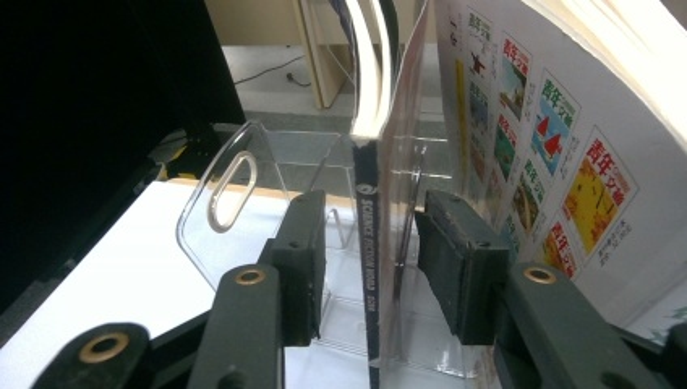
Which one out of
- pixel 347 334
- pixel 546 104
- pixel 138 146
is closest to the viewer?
pixel 546 104

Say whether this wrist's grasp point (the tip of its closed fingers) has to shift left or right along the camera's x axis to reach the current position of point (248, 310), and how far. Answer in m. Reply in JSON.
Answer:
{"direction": "left", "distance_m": 0.025}

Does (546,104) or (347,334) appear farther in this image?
(347,334)

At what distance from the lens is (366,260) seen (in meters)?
0.10

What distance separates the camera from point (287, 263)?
0.236 feet

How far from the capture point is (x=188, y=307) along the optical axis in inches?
14.30

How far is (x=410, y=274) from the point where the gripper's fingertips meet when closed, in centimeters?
25.3

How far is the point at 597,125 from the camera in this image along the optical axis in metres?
0.10

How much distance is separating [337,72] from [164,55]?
2.603 feet

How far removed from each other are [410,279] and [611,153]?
0.889 ft

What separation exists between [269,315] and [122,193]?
5.189 feet

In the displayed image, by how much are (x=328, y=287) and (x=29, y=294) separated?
4.178 ft

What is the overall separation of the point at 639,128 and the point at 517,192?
0.08m

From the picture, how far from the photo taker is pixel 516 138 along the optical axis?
154 mm

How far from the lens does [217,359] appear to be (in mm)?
49

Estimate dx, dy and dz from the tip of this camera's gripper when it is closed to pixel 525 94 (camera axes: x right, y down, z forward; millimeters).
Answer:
(62, -46, 24)

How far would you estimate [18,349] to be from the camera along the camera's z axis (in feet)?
1.18

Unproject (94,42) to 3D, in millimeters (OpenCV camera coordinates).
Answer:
(-837, -513, 1178)

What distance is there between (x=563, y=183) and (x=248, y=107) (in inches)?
74.34

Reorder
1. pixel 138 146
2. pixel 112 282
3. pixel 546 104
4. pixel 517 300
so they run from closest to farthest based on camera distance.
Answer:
pixel 517 300
pixel 546 104
pixel 112 282
pixel 138 146

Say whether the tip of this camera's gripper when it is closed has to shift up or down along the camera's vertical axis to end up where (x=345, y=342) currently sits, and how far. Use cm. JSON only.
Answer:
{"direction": "down", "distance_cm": 12.5}

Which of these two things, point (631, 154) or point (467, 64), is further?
point (467, 64)

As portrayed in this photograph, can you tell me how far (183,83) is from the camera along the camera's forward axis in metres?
1.39

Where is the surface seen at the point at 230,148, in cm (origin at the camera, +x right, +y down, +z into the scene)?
(-9.4, -3.9, 29.6)

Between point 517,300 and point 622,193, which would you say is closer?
point 517,300

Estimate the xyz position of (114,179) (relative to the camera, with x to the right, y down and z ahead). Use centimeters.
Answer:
(-88.5, -6.2, 135.3)

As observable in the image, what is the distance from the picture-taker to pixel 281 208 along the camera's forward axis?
1.446ft
